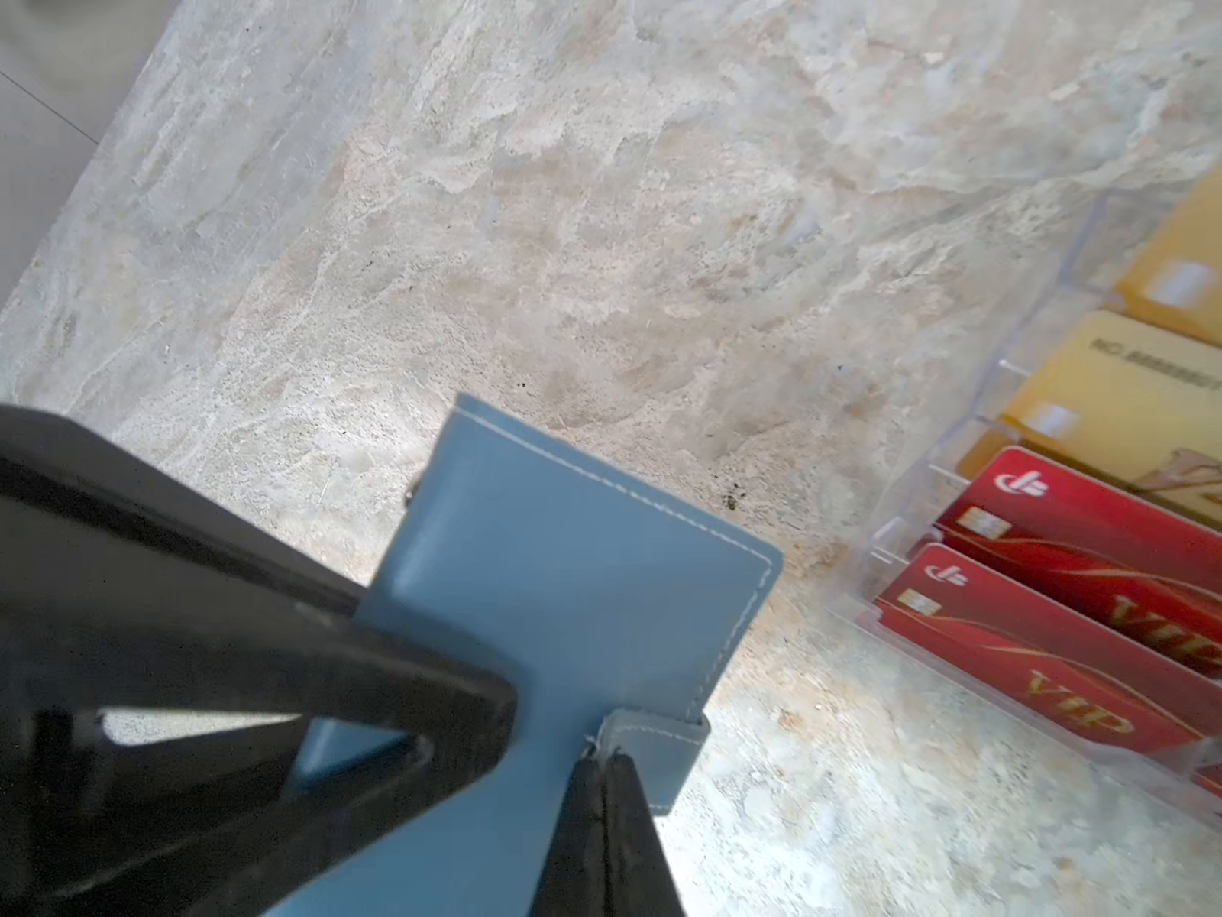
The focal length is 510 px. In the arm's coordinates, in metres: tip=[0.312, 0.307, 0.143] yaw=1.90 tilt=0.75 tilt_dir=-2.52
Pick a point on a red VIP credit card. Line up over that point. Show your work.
Red VIP credit card: at (1188, 603)
Spot straight below the gripper: (667, 702)
Gap right in the image: about 0.144 m
Gap up in the image: about 0.033 m
Image right, in the arm's axes = (cos(yaw), sin(yaw)) = (cos(1.90), sin(1.90)) = (-0.323, 0.946)
Image up, in the arm's axes = (-sin(yaw), cos(yaw)) = (-0.946, -0.323)
Move = gap right * image right + gap up * image up = 0.144 * (-0.323, 0.946) + 0.033 * (-0.946, -0.323) = (-0.078, 0.126) m
New position = tip + move = (0.312, 0.307) + (-0.078, 0.126) = (0.234, 0.433) m
Length of the move = sqrt((-0.078)^2 + 0.126^2) = 0.148 m
Already lined up (within 0.02 m)? 0.148 >= 0.02, so no
